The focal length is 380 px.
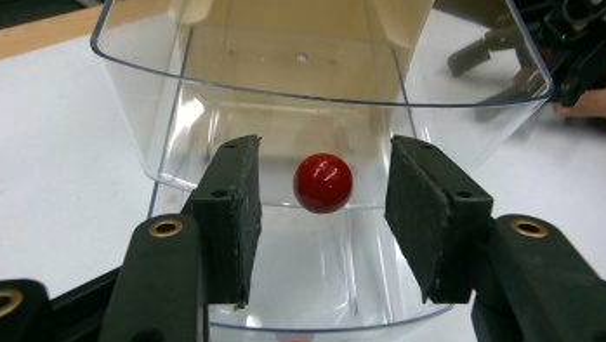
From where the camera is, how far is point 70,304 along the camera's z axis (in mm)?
65

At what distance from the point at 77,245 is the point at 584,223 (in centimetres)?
33.7

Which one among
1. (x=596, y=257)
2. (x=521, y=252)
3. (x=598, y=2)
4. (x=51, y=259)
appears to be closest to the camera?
(x=521, y=252)

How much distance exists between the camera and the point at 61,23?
416 mm

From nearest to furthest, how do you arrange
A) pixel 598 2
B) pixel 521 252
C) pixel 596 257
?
pixel 521 252 < pixel 596 257 < pixel 598 2

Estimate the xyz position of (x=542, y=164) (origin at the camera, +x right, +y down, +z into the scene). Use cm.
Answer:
(20.2, -0.6, 31.8)

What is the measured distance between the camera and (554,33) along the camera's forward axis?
0.331m

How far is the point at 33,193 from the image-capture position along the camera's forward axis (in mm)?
226

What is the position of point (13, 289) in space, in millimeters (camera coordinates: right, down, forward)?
(-48, 19, 61)

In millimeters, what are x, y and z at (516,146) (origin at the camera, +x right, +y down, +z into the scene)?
(187, -21, 330)

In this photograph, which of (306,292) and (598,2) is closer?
(306,292)

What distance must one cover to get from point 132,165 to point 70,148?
0.156 ft

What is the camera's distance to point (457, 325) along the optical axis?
0.203 metres

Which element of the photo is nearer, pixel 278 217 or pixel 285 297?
pixel 285 297

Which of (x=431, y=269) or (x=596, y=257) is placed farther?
(x=596, y=257)

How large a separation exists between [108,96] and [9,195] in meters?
0.112

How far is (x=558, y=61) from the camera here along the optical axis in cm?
32.0

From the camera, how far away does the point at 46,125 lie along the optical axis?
0.887ft

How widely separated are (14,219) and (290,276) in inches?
6.35

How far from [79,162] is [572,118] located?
17.35 inches

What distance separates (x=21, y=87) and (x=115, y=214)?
164 millimetres

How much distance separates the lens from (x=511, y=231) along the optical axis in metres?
0.073

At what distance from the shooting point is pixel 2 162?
240mm
